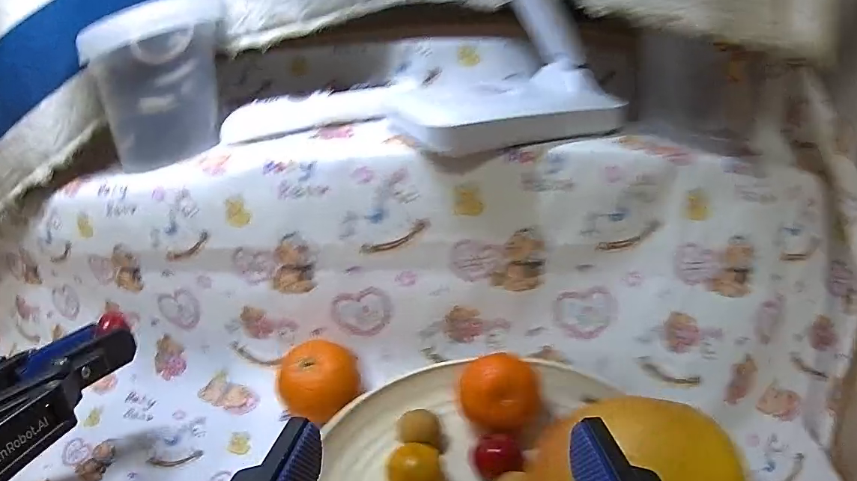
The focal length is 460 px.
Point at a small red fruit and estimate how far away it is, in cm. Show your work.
Position in the image: (498, 452)
Edge pixels: (474, 464), (518, 446)
Apparent span = sqrt((518 - 474)^2 + (464 - 446)^2) = 48 px
True span ≈ 2.3 cm
Distance from the camera = focal length * true span / apparent span = 460 * 2.3 / 48 = 22.0 cm
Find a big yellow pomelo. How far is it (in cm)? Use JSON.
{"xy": [669, 439], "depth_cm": 13.4}
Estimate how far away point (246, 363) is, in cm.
29.0
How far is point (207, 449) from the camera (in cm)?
24.1
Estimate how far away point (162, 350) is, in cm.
29.2
